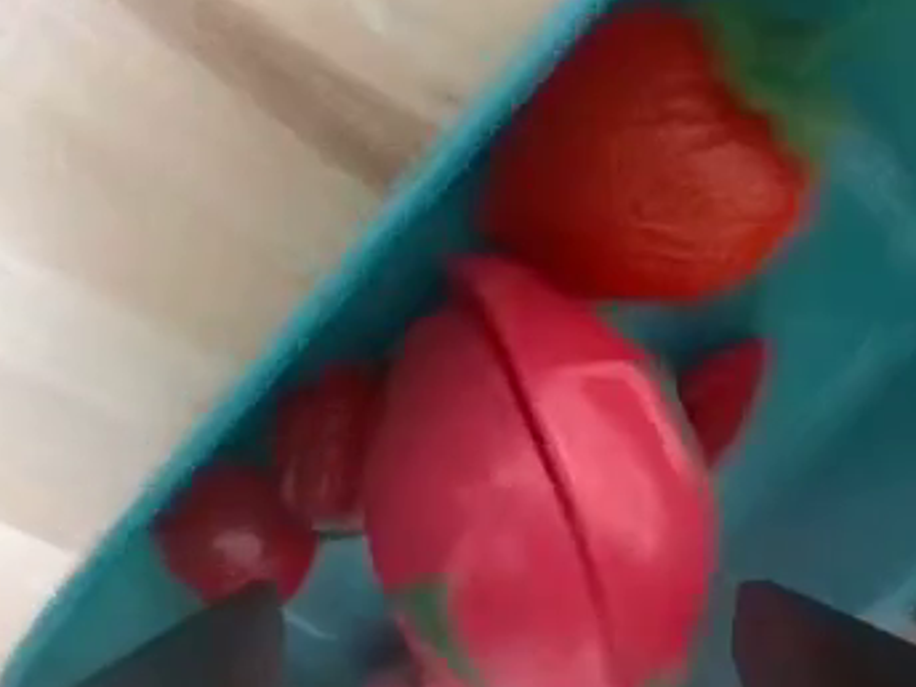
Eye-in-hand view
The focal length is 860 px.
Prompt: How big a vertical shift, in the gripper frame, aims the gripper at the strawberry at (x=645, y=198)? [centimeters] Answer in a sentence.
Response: In the end effector frame, the vertical misalignment between the approach axis and the strawberry at (x=645, y=198) is 4.8 cm up.

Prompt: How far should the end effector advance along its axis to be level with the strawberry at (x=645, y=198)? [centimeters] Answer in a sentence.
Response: Measured along the approach axis, the fingertips are short of the strawberry at (x=645, y=198) by 1.5 cm.

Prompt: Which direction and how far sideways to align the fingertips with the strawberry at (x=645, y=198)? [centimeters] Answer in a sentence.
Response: For the fingers to line up with the strawberry at (x=645, y=198), the hand should shift 1.5 cm to the right.

